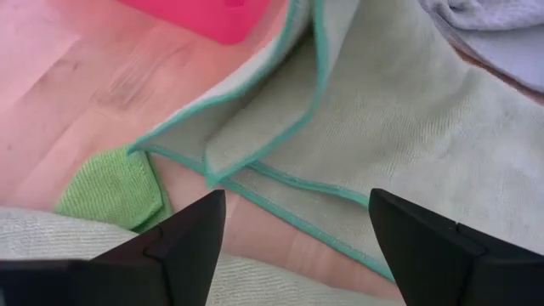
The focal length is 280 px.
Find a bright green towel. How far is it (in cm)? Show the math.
Pixel: (111, 187)
Opposite edges: (75, 176), (166, 198)
Span in pixels = √((166 - 75)² + (198 - 176)²) = 94 px
Real span ≈ 5.8 cm
Depth = focal length × real span / span in pixels = 280 × 5.8 / 94 = 17.3 cm
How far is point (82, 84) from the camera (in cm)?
22.0
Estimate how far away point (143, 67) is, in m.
0.231
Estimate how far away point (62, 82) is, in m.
0.219
